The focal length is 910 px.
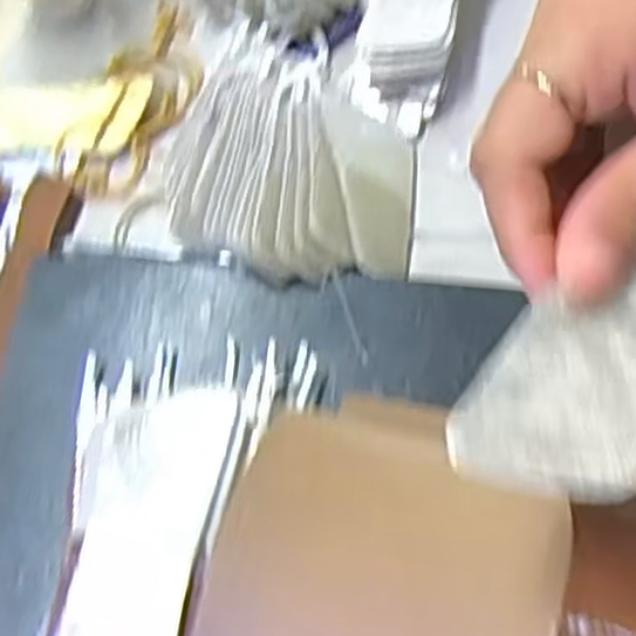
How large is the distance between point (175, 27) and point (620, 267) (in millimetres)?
346

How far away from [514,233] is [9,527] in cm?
27.0

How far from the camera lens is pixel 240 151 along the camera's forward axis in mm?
416

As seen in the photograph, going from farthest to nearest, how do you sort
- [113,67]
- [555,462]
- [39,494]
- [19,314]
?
[113,67]
[19,314]
[39,494]
[555,462]

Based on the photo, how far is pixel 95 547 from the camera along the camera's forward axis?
0.963 ft

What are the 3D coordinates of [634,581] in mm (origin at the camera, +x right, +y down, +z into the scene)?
(82, 68, 233)

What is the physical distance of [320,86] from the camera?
0.42 metres

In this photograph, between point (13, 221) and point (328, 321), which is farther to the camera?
point (13, 221)

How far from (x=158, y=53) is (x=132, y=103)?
0.144 feet

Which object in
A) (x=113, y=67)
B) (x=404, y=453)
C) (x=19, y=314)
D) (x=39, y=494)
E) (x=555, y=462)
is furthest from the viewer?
(x=113, y=67)

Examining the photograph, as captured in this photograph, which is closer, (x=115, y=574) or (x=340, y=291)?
(x=115, y=574)

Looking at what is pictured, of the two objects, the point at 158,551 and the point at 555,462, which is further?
the point at 158,551

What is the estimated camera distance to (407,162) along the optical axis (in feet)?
1.44

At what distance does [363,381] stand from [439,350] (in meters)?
0.04

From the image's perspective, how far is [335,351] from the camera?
395 millimetres

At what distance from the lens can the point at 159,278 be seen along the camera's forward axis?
1.381 ft

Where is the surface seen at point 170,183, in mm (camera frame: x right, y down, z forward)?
(-69, -64, 433)

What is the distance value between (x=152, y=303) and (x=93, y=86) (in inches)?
5.18

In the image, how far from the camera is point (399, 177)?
1.411 feet

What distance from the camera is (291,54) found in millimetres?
468

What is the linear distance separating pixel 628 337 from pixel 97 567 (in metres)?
0.17

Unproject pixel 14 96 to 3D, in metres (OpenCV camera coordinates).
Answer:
(-0.153, -0.113, 0.474)

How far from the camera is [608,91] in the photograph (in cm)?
20.6
